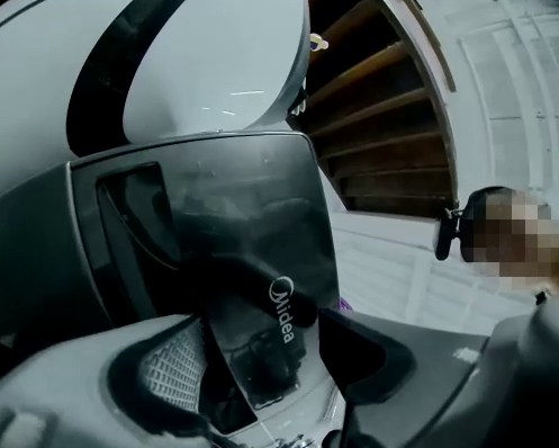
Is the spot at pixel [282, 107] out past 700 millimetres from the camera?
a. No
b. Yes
a. No
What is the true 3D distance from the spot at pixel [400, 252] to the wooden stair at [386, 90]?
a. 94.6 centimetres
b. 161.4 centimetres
b. 161.4 centimetres
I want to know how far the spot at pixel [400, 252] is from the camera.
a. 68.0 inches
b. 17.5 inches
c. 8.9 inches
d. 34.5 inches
a. 68.0 inches
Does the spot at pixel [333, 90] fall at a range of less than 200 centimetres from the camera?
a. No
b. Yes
b. Yes
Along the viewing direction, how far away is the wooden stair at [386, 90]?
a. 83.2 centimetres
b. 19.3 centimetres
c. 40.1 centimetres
a. 83.2 centimetres
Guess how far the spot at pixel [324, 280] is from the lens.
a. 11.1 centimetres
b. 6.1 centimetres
a. 11.1 centimetres
